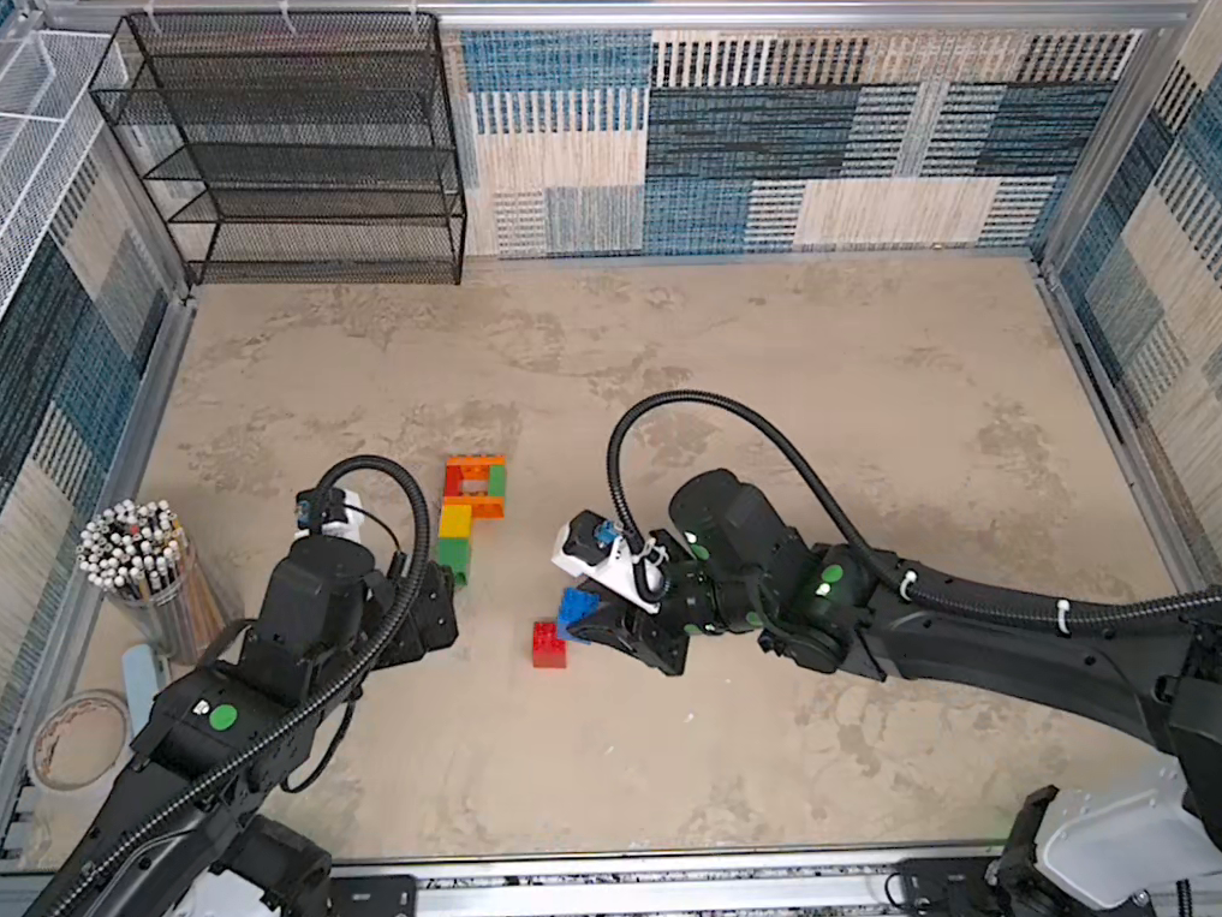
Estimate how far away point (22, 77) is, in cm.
89.1
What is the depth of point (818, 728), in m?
0.854
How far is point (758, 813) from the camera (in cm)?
80.6
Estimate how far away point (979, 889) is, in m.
0.755
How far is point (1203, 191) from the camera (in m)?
0.973
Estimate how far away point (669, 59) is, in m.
1.042
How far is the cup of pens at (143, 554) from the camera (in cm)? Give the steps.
True span ≈ 10.6 cm
Edges: (100, 511), (186, 598)
Span in pixels = √((186 − 100)² + (598 − 511)²) = 122 px
Focal length ≈ 910 px
Depth = focal length × true span ÷ span in pixels = 910 × 10.6 ÷ 122 = 79.1 cm
